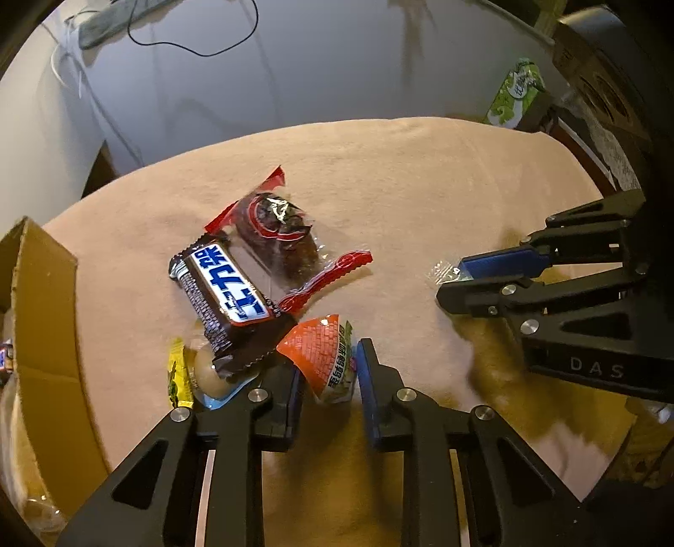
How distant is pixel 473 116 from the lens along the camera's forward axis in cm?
63.4

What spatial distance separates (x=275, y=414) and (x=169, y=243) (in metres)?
0.136

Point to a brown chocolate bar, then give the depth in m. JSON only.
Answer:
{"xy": [226, 294], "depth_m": 0.114}

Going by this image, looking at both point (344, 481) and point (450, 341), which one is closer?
point (344, 481)

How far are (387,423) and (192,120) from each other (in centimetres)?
66.7

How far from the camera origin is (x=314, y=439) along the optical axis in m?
0.117

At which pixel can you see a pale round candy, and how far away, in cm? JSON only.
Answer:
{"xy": [208, 373], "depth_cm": 10.9}

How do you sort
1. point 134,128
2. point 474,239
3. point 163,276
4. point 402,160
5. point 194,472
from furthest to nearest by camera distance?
point 134,128 > point 402,160 > point 474,239 > point 163,276 > point 194,472

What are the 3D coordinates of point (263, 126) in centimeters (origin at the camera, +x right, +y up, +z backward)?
(-17.2, 38.4, -55.2)

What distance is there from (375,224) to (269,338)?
9.8 cm

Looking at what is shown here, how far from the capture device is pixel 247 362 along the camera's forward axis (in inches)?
4.41

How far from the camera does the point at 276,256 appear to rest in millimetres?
129

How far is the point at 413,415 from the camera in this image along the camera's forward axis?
67mm

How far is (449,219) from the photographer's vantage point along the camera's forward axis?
0.171 m

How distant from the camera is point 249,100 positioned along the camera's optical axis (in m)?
0.469

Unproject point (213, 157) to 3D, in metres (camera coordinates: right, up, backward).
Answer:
(-0.096, 0.098, -0.177)

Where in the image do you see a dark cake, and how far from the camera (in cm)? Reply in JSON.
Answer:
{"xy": [282, 236], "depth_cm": 12.6}

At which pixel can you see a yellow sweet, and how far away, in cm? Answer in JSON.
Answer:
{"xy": [177, 376], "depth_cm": 10.7}

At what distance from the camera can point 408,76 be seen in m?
0.491

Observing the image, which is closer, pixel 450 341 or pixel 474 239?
pixel 450 341

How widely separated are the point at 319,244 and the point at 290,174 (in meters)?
0.062

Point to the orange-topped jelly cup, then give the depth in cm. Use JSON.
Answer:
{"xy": [325, 364], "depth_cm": 10.0}
